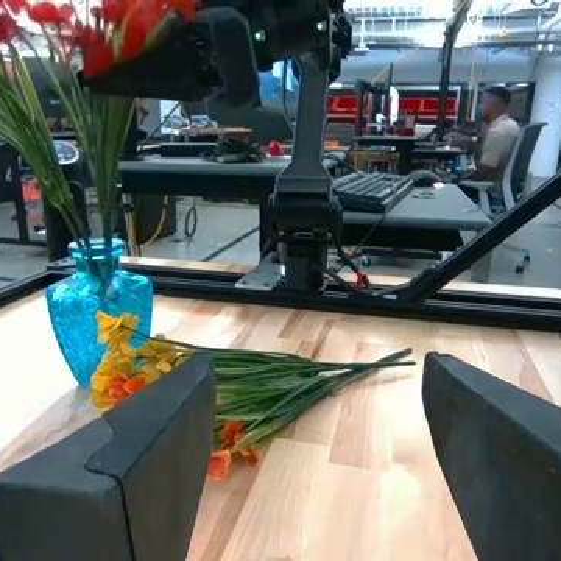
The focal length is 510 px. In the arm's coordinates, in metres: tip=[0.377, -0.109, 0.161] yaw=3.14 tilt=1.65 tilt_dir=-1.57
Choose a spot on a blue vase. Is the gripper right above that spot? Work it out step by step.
Blue vase: at (117, 293)
Going straight down, the gripper lands: below the image
Gap right in the image ~ -0.138 m
Gap up in the image ~ 0.307 m
Image right, in the arm's axes = (cos(yaw), sin(yaw)) = (cos(3.14), sin(3.14)) = (-1.000, 0.002)
Image up, in the arm's axes = (-sin(yaw), cos(yaw)) = (-0.002, -1.000)
Move = gap right * image right + gap up * image up = -0.138 * (-1.000, 0.002) + 0.307 * (-0.002, -1.000) = (0.137, -0.307) m
Goal = tip + move = (0.377, -0.109) + (0.137, -0.307) = (0.514, -0.416) m
Length of the move = sqrt(0.137**2 + (-0.307)**2) = 0.336 m
Lined up (within 0.02 m)? 0.336 >= 0.02, so no
